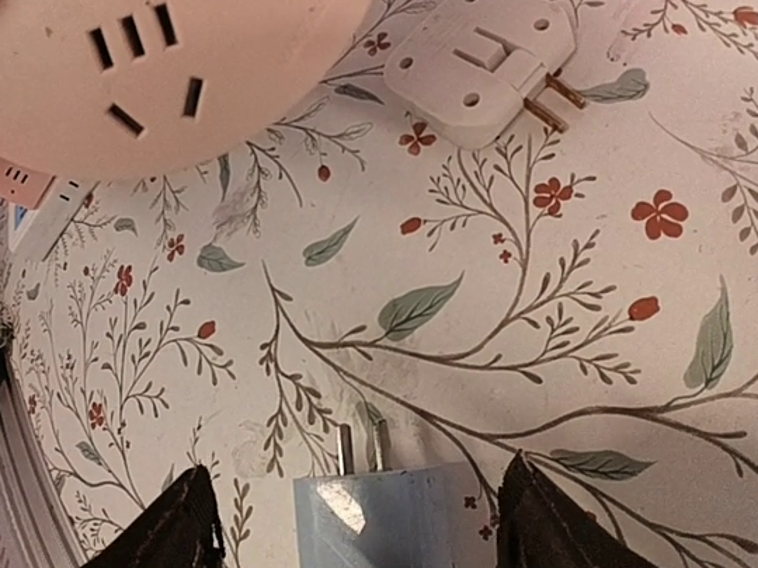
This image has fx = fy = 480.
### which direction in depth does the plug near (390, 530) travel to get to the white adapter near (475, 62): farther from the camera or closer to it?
Farther.

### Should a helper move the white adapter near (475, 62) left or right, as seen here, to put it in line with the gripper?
Left.

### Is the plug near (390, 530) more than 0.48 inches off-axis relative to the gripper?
Yes.

